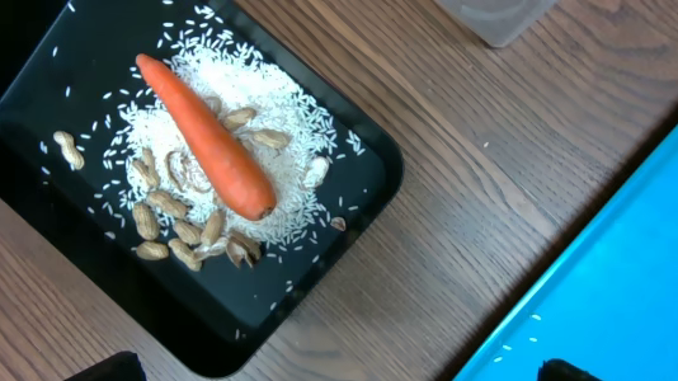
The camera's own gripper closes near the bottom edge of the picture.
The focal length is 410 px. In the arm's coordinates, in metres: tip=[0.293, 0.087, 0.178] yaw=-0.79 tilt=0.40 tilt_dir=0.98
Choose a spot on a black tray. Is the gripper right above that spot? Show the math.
Black tray: at (22, 76)
Spot straight below the gripper: (363, 264)
Offset right in the picture ≈ -0.240 m
Offset up in the picture ≈ 0.128 m
Picture right, in the arm's axes = (cos(yaw), sin(yaw)) = (cos(-0.79), sin(-0.79)) = (0.704, -0.710)
Picture up, in the arm's axes = (-sin(yaw), cos(yaw)) = (0.710, 0.704)
Move = offset right × picture right + offset up × picture up = -0.240 × (0.704, -0.710) + 0.128 × (0.710, 0.704) = (-0.078, 0.261) m
New position = tip + move = (0.293, 0.087) + (-0.078, 0.261) = (0.215, 0.348) m
Distance to move = √((-0.078)² + 0.261²) = 0.272 m
Lined up (within 0.02 m)? 0.272 ≥ 0.02, so no
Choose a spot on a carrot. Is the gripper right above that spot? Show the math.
Carrot: at (208, 133)
Spot straight below the gripper: (363, 264)
Offset right in the picture ≈ -0.092 m
Offset up in the picture ≈ 0.081 m
Picture right, in the arm's axes = (cos(yaw), sin(yaw)) = (cos(-0.79), sin(-0.79)) = (0.704, -0.710)
Picture up, in the arm's axes = (-sin(yaw), cos(yaw)) = (0.710, 0.704)
Move = offset right × picture right + offset up × picture up = -0.092 × (0.704, -0.710) + 0.081 × (0.710, 0.704) = (-0.007, 0.122) m
New position = tip + move = (0.293, 0.087) + (-0.007, 0.122) = (0.286, 0.209) m
Distance to move = √((-0.007)² + 0.122²) = 0.122 m
Lined up (within 0.02 m)? 0.122 ≥ 0.02, so no
